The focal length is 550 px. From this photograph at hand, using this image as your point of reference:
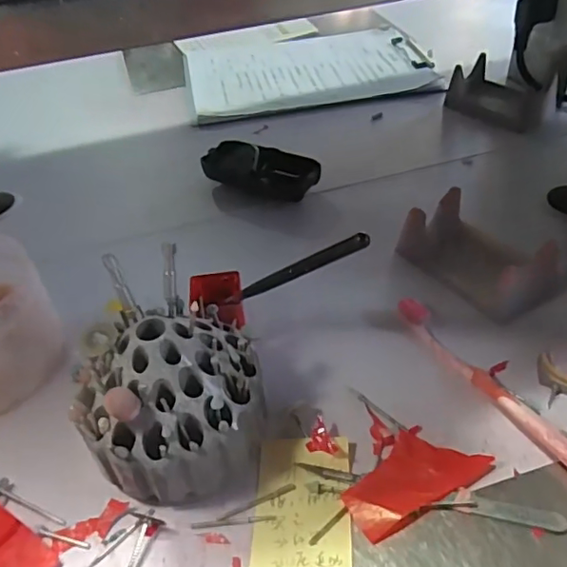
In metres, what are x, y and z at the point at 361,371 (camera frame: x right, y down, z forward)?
(0.051, 0.058, 0.363)

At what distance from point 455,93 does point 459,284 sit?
310 mm

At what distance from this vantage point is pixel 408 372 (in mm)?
358

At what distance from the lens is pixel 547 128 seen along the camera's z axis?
0.580 metres

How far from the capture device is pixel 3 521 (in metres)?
0.295

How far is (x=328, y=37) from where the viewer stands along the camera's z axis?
2.588 feet

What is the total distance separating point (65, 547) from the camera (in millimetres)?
291

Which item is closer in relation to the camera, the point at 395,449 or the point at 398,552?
the point at 398,552

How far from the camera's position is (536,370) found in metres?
0.354

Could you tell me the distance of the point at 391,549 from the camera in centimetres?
27.6

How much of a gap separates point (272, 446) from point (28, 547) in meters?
0.138

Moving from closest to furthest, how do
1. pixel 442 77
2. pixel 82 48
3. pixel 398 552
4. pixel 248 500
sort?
pixel 82 48 < pixel 398 552 < pixel 248 500 < pixel 442 77

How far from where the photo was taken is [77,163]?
0.588 metres

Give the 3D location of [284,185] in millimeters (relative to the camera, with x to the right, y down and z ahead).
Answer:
(1, -89, 499)

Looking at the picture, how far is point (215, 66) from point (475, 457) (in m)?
0.607

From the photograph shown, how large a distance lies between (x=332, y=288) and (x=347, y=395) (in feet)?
0.331

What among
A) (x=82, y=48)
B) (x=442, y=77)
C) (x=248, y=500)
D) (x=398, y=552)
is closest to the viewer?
(x=82, y=48)

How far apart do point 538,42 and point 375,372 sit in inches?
19.06

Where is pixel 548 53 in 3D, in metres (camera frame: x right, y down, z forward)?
(0.298, -0.259, 0.624)

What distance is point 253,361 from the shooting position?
0.313 metres

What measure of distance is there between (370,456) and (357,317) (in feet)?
0.363

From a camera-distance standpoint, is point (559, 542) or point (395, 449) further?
point (395, 449)

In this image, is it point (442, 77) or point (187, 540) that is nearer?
point (187, 540)
